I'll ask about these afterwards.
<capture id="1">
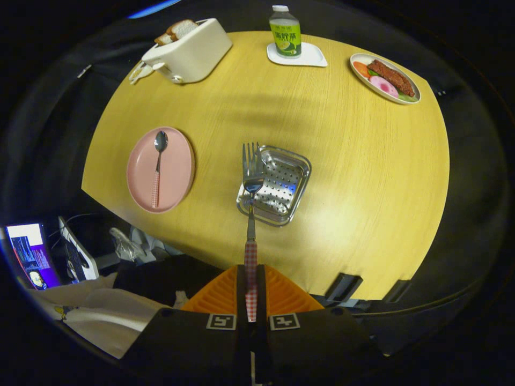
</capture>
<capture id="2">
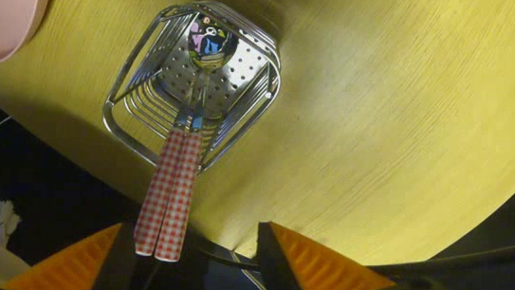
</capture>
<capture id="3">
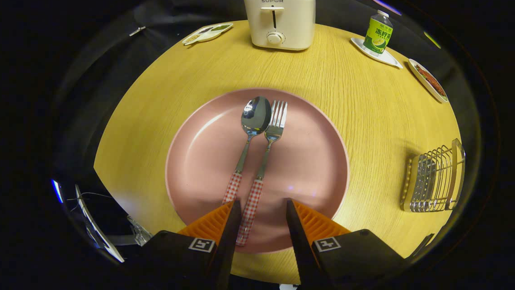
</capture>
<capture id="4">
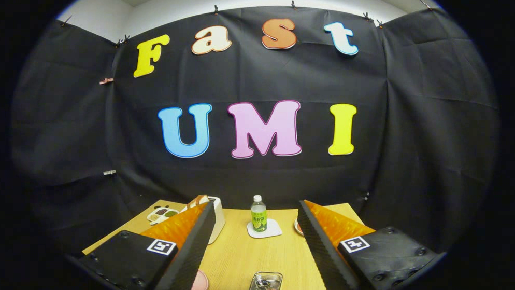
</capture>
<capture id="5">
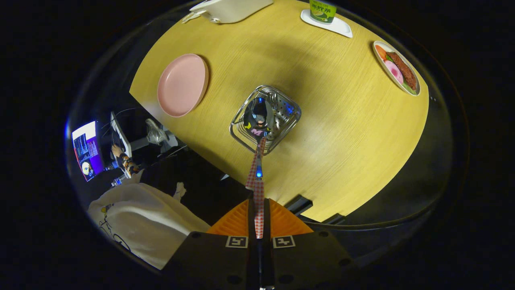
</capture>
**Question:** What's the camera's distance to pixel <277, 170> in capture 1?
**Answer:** 29.7 cm

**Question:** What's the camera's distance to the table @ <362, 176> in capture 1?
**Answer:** 27.6 cm

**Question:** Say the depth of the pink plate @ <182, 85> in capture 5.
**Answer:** 27.5 cm

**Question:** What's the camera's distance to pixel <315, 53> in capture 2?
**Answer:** 23.3 cm

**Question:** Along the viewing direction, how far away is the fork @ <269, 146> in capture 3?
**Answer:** 16.5 cm

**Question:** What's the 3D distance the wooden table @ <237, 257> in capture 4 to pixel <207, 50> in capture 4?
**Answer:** 117.5 cm

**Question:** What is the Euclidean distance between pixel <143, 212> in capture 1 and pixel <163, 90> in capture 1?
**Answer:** 39.6 cm

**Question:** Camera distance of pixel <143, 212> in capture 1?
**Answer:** 36.4 cm

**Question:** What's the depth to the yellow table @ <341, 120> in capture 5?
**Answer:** 23.5 cm

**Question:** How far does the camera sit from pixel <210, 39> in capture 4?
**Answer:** 81.0 cm

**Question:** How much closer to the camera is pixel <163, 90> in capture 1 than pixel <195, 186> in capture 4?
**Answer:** 57.7 cm

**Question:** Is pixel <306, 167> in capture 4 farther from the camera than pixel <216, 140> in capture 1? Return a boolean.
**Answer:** true

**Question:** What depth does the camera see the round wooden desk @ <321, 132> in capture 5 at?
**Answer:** 25.2 cm

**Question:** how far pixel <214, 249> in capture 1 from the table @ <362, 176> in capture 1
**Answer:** 32.2 cm

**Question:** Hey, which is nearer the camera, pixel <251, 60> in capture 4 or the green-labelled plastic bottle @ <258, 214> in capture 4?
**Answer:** the green-labelled plastic bottle @ <258, 214> in capture 4

